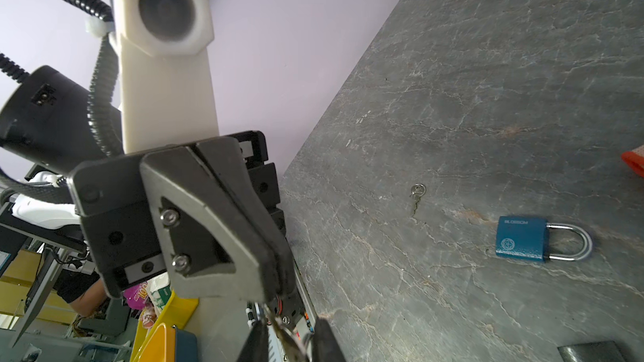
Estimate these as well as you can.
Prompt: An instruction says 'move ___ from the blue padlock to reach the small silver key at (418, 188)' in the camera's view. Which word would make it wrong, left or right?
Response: Right.

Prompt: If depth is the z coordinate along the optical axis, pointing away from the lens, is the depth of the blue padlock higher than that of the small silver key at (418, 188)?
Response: No.

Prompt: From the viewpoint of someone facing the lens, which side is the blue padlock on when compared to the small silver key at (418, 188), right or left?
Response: Left.

